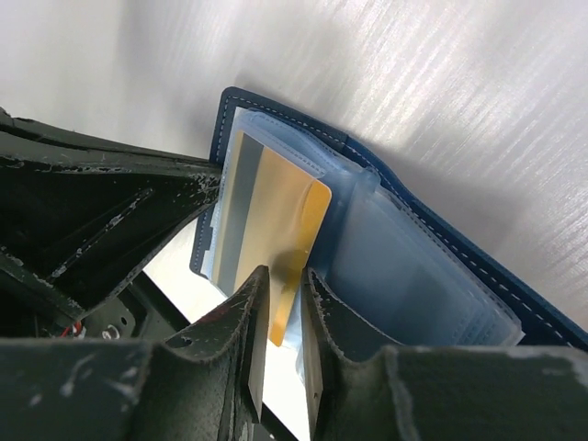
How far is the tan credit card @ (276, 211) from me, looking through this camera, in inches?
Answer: 5.5 in
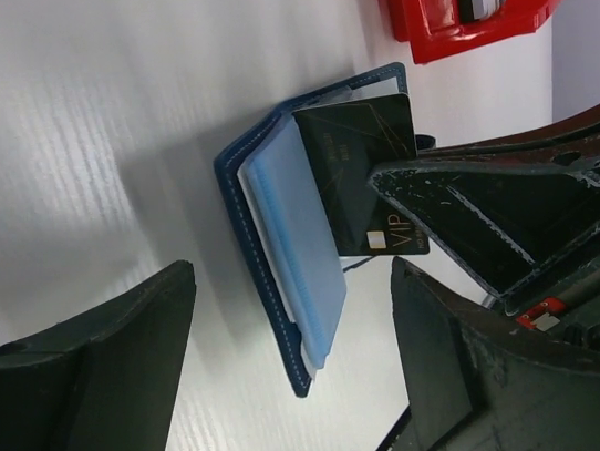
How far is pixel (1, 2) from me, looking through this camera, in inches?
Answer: 4.6 in
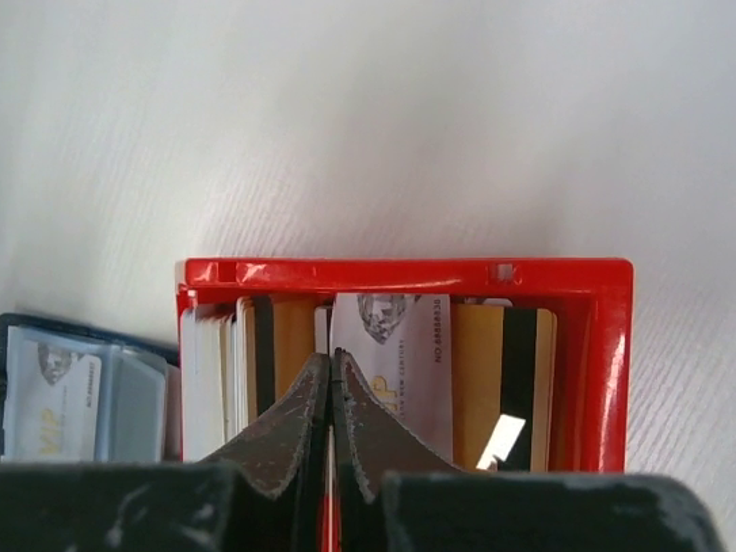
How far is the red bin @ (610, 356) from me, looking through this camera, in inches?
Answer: 6.6 in
